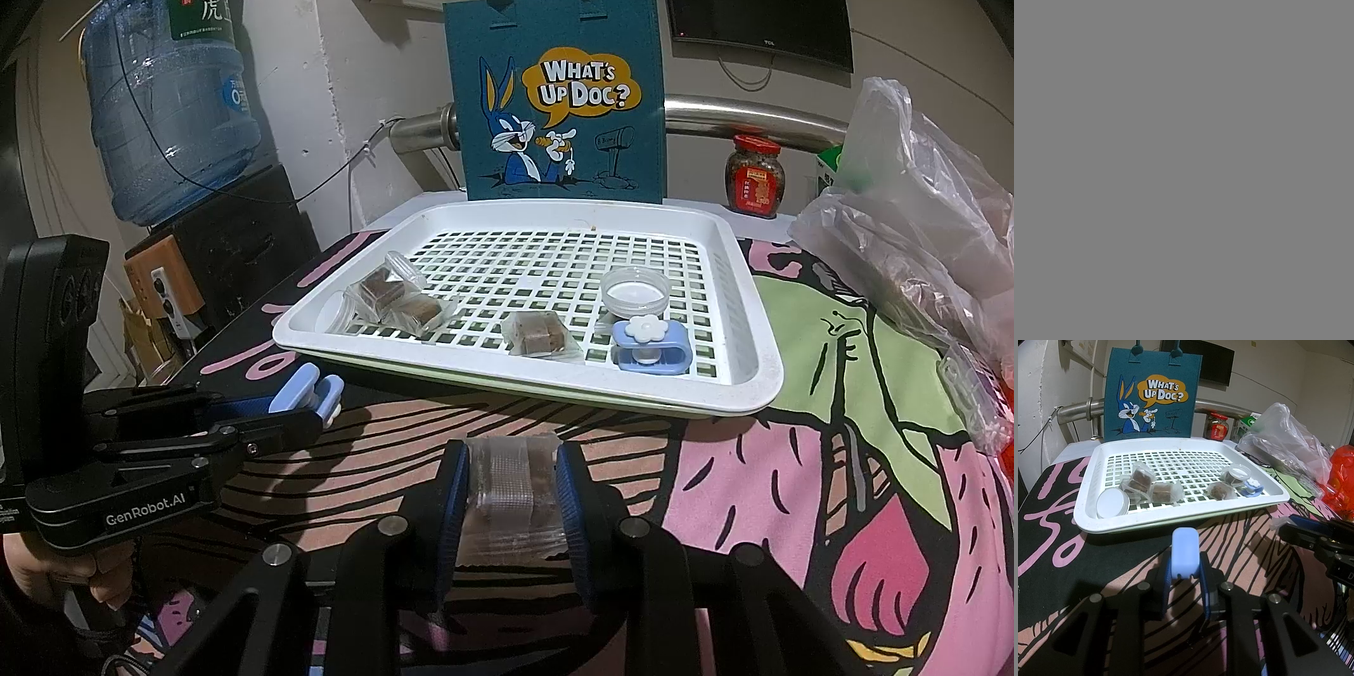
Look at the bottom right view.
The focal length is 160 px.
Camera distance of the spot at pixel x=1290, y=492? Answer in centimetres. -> about 31.3 cm
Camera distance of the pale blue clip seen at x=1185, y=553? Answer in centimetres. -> about 10.9 cm
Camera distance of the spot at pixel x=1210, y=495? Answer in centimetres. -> about 22.1 cm
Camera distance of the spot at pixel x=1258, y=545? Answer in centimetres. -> about 18.3 cm
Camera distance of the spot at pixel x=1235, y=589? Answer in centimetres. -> about 7.3 cm
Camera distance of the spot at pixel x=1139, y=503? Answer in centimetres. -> about 19.4 cm
